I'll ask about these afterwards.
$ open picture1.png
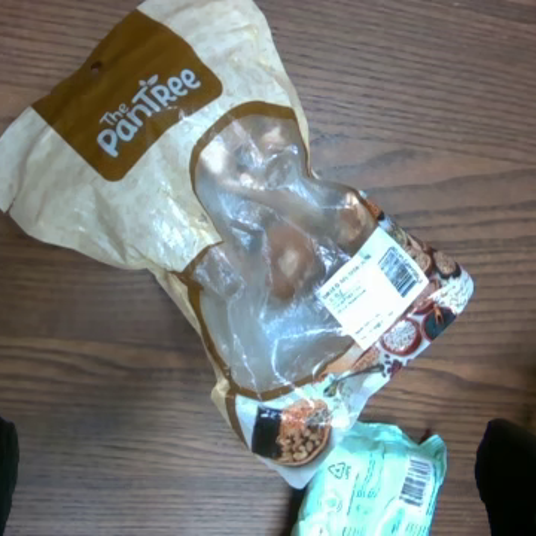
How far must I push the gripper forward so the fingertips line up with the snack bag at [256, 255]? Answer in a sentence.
The forward offset of the snack bag at [256, 255] from the gripper's fingertips along the tool axis is 139 millimeters.
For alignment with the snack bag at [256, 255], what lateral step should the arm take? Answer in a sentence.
Compared with the fingertips, the snack bag at [256, 255] sits off to the side by 7 millimeters right.
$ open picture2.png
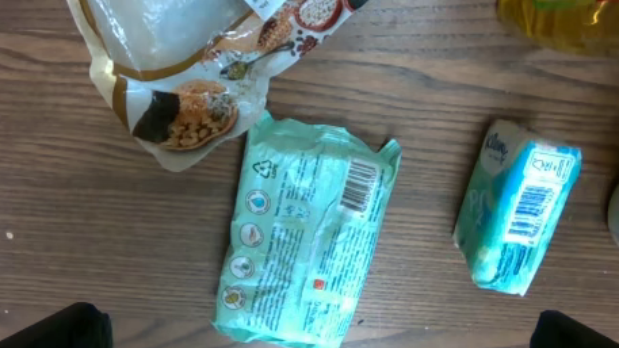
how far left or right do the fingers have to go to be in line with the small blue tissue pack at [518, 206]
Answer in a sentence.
The side-to-side move that centers the gripper on the small blue tissue pack at [518, 206] is 90 millimeters right.
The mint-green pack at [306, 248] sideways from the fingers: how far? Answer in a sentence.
Seen from the wrist camera, the mint-green pack at [306, 248] is offset from the fingertips by 5 millimeters left.
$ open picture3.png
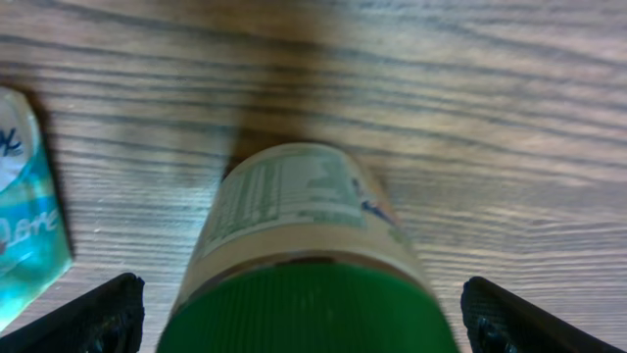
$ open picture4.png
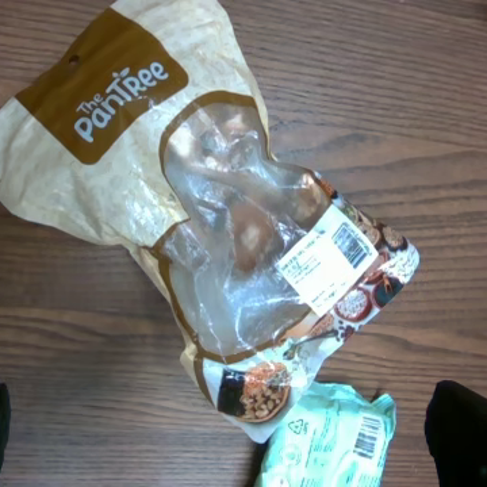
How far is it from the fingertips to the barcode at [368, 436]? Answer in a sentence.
The straight-line distance between the gripper tips and the barcode at [368, 436] is 208 millimeters.
